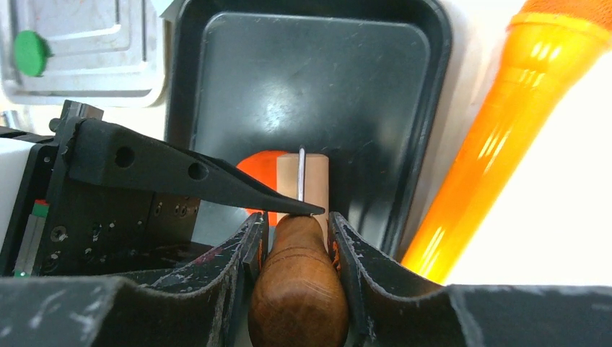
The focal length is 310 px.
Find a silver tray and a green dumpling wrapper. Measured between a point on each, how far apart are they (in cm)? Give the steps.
Silver tray: at (94, 90), depth ~ 38.8 cm
Green dumpling wrapper: at (29, 53), depth ~ 42.8 cm
Offset in the image plane ~ 13.4 cm
Depth offset = 42.8 - 38.8 = 4.0 cm
Total distance = sqrt(offset in the image plane**2 + depth offset**2) = sqrt(13.4**2 + 4.0**2) = 14.0 cm
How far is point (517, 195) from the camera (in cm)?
20.5
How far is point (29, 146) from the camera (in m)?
0.106
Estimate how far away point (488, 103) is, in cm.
18.5
